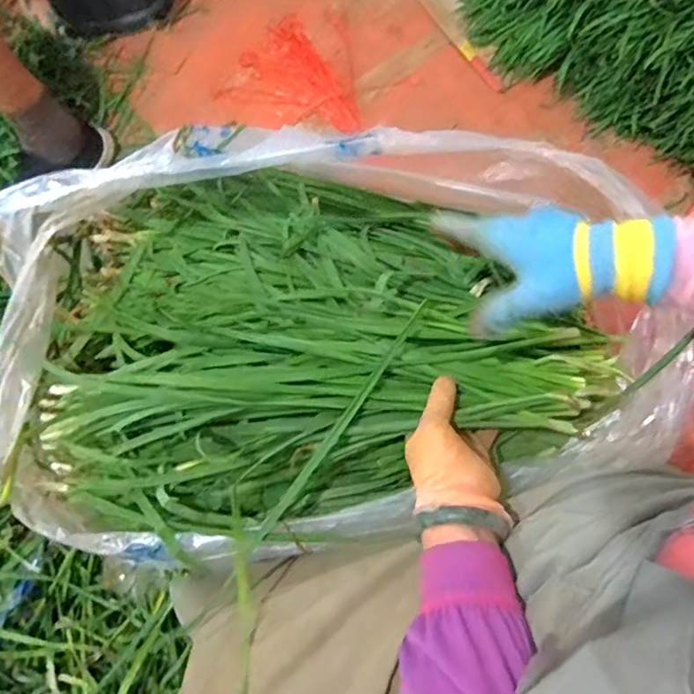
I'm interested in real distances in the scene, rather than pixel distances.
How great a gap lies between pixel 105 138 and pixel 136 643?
818 mm

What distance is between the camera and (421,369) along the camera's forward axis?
18.22 inches

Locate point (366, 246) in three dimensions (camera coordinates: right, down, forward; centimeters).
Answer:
(2.3, -10.6, 55.1)

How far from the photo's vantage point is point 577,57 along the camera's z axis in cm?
89.0

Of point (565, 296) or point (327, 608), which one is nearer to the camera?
point (565, 296)

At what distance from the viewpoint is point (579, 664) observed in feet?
0.728

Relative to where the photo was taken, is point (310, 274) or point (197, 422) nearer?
point (197, 422)

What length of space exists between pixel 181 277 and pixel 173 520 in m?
0.225

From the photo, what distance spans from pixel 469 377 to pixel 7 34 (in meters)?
1.193

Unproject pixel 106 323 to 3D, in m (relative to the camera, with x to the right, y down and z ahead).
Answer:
(-0.216, -0.022, 0.497)

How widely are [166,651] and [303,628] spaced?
0.447 metres

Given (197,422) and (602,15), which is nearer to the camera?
(197,422)

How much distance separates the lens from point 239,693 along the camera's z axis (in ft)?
1.207

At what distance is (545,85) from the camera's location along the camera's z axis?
934mm

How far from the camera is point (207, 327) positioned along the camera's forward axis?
50.3 centimetres

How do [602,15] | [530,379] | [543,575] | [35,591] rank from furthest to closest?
[602,15] > [35,591] > [530,379] > [543,575]

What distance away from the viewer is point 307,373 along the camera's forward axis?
47.4cm

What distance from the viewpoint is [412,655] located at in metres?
0.322

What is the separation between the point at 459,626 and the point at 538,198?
0.378m

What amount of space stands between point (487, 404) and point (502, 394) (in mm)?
21

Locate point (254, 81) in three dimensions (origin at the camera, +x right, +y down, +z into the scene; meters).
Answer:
(-0.173, -0.509, 1.010)

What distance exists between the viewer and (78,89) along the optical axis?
1.020m

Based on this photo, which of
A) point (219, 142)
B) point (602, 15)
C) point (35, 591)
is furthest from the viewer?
point (602, 15)
